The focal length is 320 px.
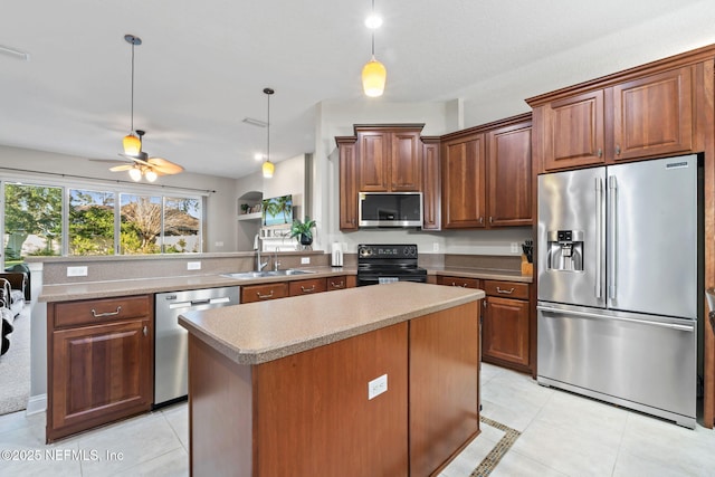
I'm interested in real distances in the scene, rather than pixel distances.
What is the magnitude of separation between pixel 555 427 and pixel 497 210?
192 cm

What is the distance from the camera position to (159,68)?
3301 millimetres

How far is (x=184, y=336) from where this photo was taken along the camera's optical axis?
2.29 metres

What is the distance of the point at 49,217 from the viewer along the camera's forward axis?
6.26 m

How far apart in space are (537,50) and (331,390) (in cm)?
347

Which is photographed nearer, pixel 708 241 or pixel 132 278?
pixel 708 241

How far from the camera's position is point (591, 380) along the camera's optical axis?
2420mm

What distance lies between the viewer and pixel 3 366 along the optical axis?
120 inches

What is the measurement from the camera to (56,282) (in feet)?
7.41

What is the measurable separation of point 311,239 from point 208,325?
2.81 metres

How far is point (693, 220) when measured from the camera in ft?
6.64

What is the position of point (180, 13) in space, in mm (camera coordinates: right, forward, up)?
(-1371, 2506, 1739)

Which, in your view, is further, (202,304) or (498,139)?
(498,139)

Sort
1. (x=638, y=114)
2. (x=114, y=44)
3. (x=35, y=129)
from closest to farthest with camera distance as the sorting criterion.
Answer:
(x=638, y=114) < (x=114, y=44) < (x=35, y=129)

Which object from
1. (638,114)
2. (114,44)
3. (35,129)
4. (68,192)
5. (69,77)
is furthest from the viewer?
(68,192)

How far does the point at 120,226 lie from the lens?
7.17m

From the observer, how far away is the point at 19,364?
3.12 metres

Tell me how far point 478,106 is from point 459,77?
508 millimetres

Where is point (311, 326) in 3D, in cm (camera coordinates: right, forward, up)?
(-17, 116, -32)

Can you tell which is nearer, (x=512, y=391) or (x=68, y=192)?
(x=512, y=391)

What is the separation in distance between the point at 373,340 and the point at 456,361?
2.27ft

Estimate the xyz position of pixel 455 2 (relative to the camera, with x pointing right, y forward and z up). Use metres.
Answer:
(0.73, 2.41, 1.75)

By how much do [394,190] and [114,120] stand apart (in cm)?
419
